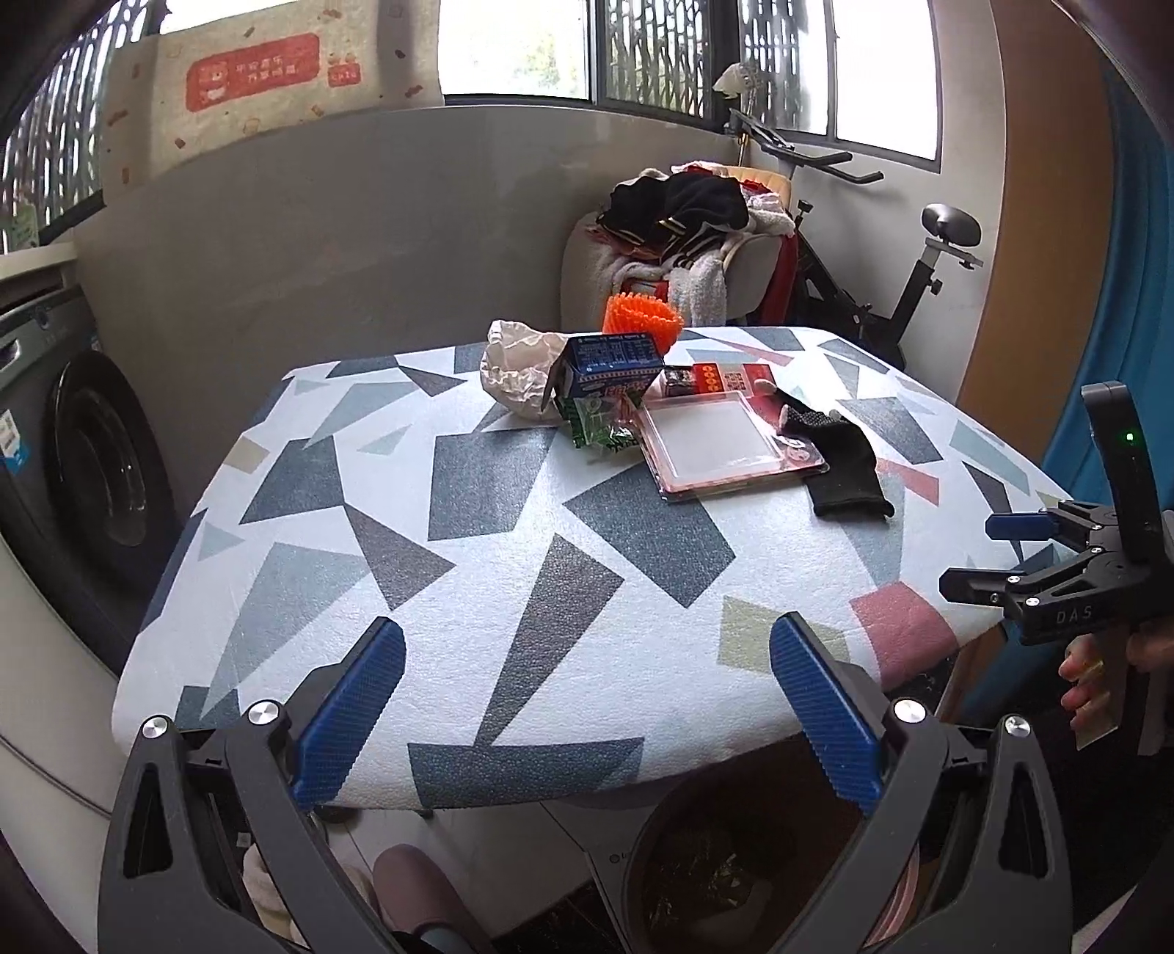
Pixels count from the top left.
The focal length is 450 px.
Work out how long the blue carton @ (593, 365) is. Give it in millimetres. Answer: 102 millimetres.
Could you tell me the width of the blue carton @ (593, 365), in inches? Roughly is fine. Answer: 2 inches.
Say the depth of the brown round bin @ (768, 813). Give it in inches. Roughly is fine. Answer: 15 inches.
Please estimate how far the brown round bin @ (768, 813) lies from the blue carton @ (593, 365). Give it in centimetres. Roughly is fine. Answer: 50 centimetres.
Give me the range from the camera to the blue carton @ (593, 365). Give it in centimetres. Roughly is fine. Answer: 38 centimetres.
